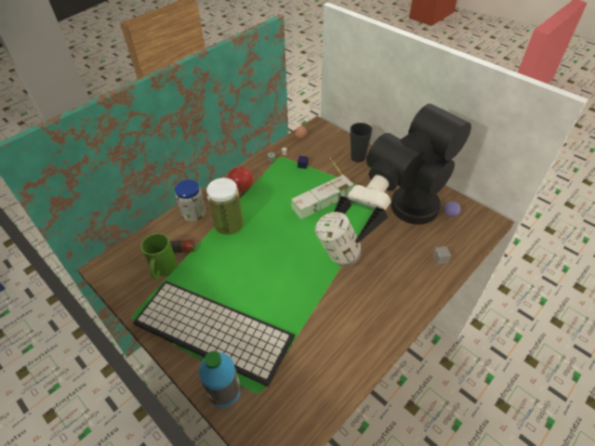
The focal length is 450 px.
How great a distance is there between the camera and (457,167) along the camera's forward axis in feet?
4.34

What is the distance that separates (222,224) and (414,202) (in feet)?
1.72

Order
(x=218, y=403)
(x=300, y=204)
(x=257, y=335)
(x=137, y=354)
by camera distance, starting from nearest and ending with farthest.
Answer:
(x=218, y=403), (x=257, y=335), (x=300, y=204), (x=137, y=354)

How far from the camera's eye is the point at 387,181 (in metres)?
1.09

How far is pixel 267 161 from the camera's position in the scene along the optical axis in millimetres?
1438

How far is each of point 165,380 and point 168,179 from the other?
31.90 inches

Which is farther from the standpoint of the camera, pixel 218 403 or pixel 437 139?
pixel 437 139

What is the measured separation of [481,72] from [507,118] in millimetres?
133

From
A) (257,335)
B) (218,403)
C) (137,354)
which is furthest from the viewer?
(137,354)

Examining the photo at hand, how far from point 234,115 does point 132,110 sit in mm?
390

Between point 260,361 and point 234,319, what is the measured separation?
0.12 metres

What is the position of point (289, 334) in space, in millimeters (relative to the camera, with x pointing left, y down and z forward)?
(18, 253, 1014)

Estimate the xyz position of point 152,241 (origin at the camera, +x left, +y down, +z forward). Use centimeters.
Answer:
(36.8, 4.6, 113.4)

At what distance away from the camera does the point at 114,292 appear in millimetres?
1115

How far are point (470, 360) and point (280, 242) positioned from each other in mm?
1047

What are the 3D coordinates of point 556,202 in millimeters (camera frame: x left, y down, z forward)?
(-1358, -110, 2337)

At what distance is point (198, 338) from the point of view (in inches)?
39.71

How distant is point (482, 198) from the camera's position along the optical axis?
4.343 feet

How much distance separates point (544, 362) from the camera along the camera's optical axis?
175.8cm

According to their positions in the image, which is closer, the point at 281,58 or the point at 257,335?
the point at 257,335

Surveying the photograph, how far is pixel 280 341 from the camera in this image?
3.278 feet

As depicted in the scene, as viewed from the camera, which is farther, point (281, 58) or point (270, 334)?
point (281, 58)

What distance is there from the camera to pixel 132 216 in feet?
4.68
